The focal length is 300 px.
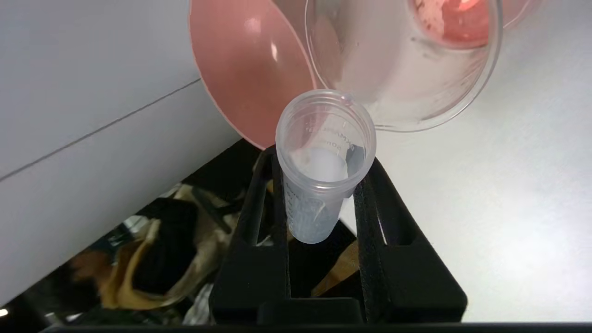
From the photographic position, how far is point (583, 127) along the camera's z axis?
0.584 ft

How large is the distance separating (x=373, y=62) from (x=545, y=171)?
148mm

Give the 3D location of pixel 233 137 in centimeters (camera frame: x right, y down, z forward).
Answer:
(-15.8, -7.1, 79.2)

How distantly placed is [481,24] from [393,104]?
0.091 metres

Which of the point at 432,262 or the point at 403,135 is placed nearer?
the point at 432,262

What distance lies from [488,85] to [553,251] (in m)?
0.148

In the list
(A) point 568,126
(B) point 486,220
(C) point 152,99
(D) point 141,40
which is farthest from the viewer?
(C) point 152,99

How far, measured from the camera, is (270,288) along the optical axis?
6.9 centimetres

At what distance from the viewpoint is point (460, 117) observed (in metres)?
0.226

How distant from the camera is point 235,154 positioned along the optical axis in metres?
1.207

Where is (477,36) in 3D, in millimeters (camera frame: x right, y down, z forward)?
(116, -80, 186)

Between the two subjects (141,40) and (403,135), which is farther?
(141,40)

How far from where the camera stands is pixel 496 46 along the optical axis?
0.586 ft

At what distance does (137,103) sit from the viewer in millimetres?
390

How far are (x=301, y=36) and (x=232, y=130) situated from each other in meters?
0.583

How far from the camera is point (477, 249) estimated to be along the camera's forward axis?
0.940 feet

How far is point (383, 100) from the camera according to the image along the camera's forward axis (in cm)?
26.5

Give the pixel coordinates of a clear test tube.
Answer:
(324, 157)
